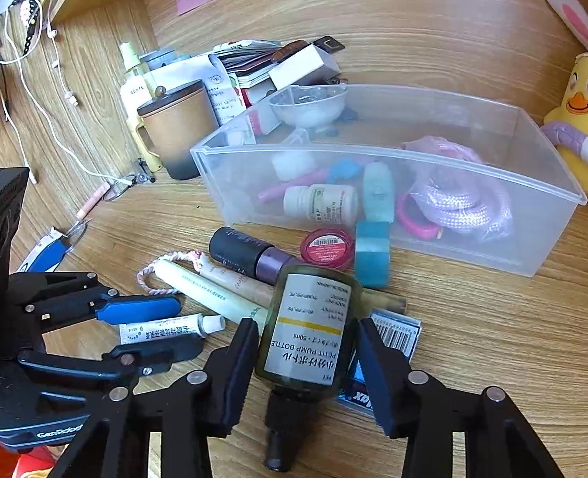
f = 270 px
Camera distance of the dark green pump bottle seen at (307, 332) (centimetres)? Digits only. 10.0
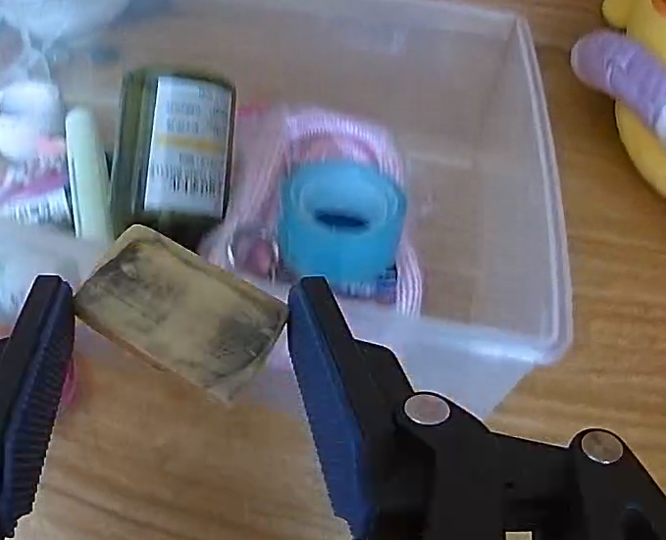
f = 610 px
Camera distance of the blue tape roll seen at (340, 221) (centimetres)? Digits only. 19.0
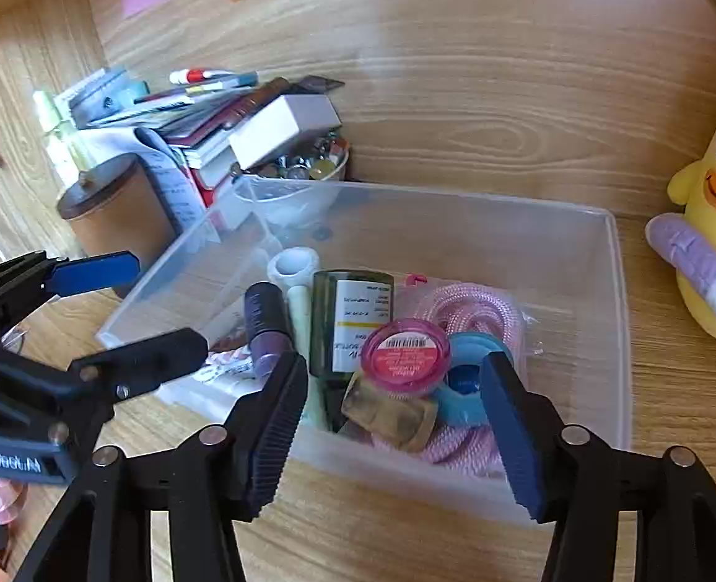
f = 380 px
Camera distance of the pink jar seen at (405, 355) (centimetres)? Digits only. 14.7
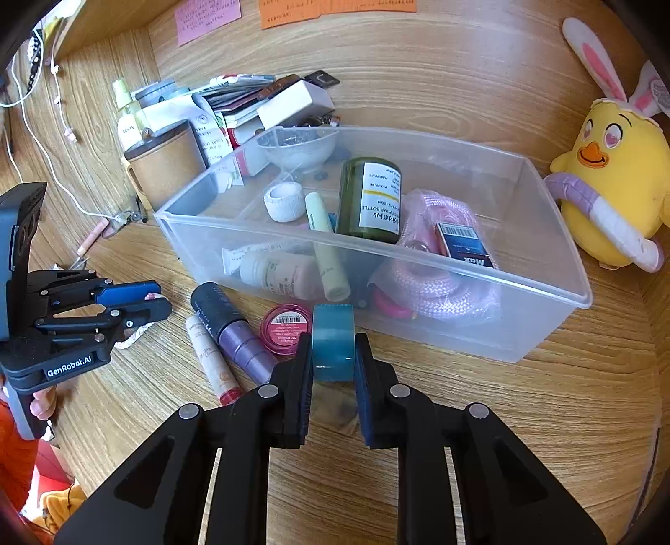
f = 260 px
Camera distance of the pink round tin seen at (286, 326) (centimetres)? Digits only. 15.9
